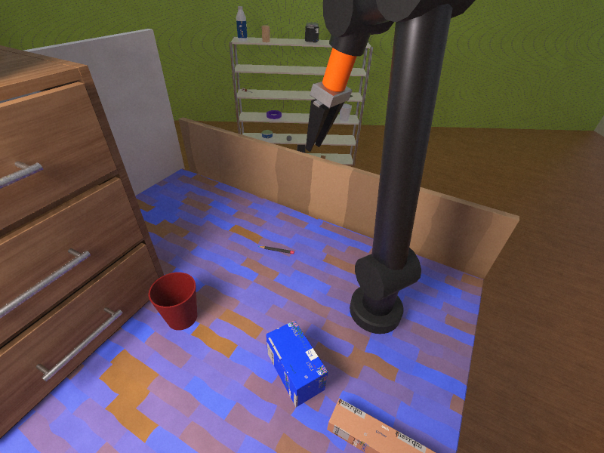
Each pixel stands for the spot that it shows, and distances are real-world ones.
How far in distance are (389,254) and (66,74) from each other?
579mm

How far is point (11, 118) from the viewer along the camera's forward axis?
1.332 feet

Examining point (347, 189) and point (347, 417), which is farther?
point (347, 189)

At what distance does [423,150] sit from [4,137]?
0.565 meters

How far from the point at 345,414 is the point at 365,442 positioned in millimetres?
49

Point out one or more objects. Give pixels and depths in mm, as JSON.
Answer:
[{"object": "cup", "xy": [174, 294], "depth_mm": 722}, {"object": "box", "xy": [296, 362], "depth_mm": 578}]

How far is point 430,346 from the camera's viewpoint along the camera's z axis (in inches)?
27.29

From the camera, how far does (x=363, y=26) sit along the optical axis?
0.548 meters

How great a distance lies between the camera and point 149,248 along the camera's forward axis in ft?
2.312

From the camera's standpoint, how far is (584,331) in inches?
58.57

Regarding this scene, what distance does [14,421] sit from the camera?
0.540 m

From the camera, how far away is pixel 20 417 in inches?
21.54

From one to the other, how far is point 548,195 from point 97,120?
9.173 ft

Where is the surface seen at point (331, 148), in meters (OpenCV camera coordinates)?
(0.258, -0.676, 2.797)

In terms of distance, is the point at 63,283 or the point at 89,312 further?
the point at 89,312

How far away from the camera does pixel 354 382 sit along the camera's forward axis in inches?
24.82

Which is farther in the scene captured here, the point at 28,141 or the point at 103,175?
the point at 103,175

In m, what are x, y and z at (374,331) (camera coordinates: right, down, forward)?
(0.157, 0.230, 0.705)
